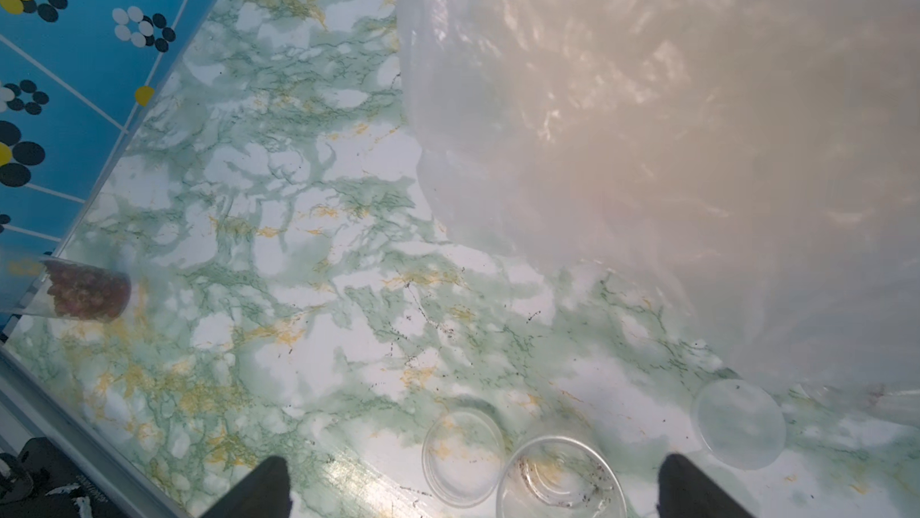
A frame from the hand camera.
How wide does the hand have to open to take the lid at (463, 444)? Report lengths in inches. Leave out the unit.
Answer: 2.6
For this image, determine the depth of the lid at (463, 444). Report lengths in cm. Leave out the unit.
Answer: 31.0
